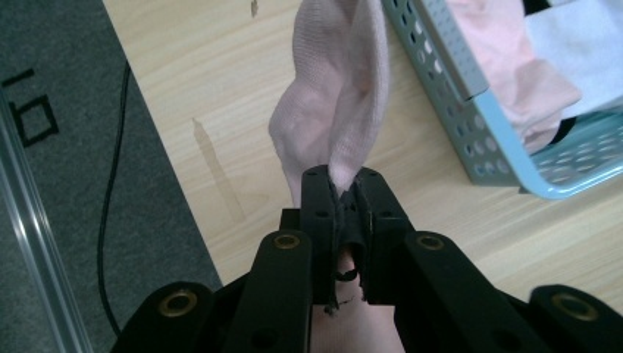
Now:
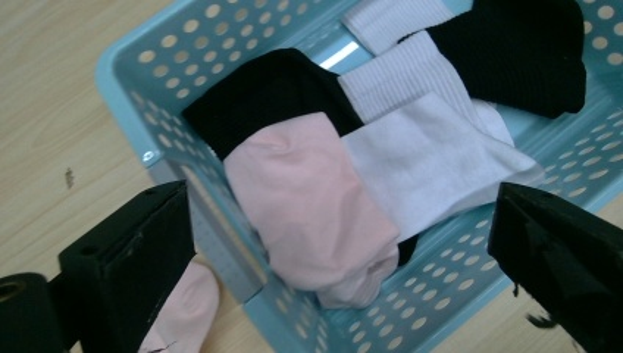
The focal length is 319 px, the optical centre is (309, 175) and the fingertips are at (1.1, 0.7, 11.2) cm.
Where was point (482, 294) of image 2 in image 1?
out of view
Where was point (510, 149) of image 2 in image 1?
out of view
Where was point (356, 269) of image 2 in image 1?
[536, 120]
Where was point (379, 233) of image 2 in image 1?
[564, 92]
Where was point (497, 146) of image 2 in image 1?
out of view
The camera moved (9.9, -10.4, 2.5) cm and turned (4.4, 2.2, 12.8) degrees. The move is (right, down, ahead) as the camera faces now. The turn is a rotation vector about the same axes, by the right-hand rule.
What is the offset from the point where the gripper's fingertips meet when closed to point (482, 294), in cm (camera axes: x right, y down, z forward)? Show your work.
Match in image 1: out of view, so can't triangulate
Estimated depth ≈ 14.1 cm
Right of the camera = (x − centre x) × depth ÷ focal length = (482 − 309) × 14.1 ÷ 319 = 7.6 cm
Down from the camera = (y − centre y) × depth ÷ focal length = (294 − 175) × 14.1 ÷ 319 = 5.3 cm
From the fingertips = (right, down, depth) − fingertips = (7.6, 5.3, 14.1) − (1.1, 0.7, 11.2) = (6.5, 4.6, 2.9) cm
Between the fingers? no
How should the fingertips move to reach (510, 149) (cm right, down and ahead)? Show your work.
Match in image 1: out of view, so can't triangulate
Estimated depth ≈ 19.8 cm
Right of the camera ≈ 12.6 cm
Down from the camera ≈ -1.7 cm
From the fingertips = (right, down, depth) − fingertips = (12.6, -1.7, 19.8) − (1.1, 0.7, 11.2) = (11.5, -2.4, 8.6) cm
Between the fingers? no
